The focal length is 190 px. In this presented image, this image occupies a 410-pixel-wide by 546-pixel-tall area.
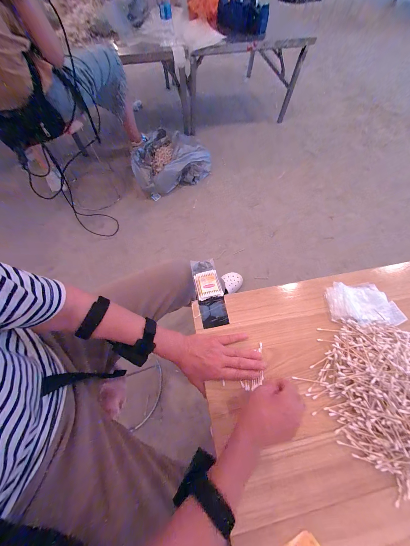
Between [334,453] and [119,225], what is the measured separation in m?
1.233

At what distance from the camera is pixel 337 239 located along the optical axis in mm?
1149

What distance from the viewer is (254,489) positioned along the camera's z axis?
0.317 metres

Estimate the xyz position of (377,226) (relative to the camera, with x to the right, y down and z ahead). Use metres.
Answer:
(1.070, -0.292, 1.166)

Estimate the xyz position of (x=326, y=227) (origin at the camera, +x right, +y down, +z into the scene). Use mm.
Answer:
(775, -292, 1194)

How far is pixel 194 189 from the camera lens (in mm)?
1240

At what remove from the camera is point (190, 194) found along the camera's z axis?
4.007 feet

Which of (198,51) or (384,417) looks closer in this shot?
(384,417)

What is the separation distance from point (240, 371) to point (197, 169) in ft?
3.973

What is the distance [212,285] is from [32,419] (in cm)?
35.2

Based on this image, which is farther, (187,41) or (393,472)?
(187,41)

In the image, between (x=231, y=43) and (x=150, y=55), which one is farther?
(x=231, y=43)

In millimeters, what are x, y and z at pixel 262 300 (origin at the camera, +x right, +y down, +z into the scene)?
(138, 65, 447)

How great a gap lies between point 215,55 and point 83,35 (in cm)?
72.9

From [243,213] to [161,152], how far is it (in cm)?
68.3

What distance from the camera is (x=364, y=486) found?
0.325m

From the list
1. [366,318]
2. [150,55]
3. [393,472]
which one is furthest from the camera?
[150,55]

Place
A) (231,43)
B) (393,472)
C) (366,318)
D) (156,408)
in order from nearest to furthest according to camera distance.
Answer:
(393,472)
(366,318)
(156,408)
(231,43)

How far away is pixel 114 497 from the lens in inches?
12.00

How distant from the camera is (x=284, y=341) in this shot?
0.417 metres

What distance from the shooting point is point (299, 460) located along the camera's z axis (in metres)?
0.336

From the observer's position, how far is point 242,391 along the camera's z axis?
1.224 ft

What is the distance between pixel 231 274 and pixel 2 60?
1.059 m
